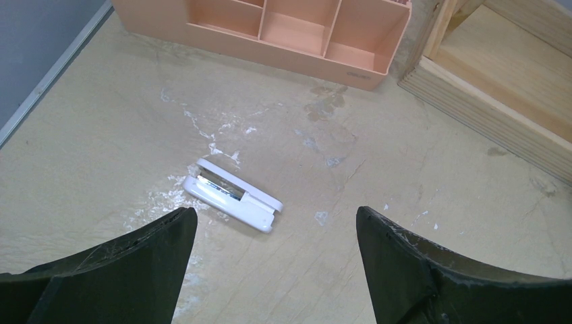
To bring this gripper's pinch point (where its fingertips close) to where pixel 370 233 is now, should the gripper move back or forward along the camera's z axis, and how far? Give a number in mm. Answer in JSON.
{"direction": "back", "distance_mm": 25}

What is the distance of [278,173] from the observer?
345 millimetres

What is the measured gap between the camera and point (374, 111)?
389 millimetres

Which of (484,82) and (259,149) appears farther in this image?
(484,82)

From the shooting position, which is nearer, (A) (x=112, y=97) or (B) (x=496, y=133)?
(A) (x=112, y=97)

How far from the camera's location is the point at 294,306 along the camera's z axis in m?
0.313

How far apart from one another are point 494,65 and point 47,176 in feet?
2.006

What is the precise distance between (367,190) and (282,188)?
0.107 m

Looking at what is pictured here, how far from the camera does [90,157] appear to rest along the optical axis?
12.21 inches

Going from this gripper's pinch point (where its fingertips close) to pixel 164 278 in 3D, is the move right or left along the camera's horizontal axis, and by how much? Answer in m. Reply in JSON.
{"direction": "left", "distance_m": 0.041}

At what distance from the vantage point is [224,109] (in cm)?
35.1

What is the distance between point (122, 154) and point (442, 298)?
336 millimetres

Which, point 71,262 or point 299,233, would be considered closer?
point 71,262

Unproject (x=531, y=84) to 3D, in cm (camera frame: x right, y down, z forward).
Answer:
(38.0, -12.6, 45.0)

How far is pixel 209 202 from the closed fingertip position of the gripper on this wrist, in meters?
0.167

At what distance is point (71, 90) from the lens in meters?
0.323

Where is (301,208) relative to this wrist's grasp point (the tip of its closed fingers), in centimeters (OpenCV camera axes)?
(2.1, 2.6, 19.2)

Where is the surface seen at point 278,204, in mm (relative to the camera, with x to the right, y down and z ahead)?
(-13, 42, 309)

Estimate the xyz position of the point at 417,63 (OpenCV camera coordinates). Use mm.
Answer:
(161, -128, 363)

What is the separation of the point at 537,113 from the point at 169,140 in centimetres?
53.0

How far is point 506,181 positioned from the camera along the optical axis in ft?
1.322

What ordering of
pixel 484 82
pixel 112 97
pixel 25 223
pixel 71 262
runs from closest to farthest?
pixel 71 262
pixel 25 223
pixel 112 97
pixel 484 82

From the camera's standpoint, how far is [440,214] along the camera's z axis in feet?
1.220

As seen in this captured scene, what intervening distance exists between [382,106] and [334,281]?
23.4 cm

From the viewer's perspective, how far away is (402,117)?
395 millimetres

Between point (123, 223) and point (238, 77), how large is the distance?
21.2 cm

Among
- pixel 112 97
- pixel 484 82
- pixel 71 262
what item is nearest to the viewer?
pixel 71 262
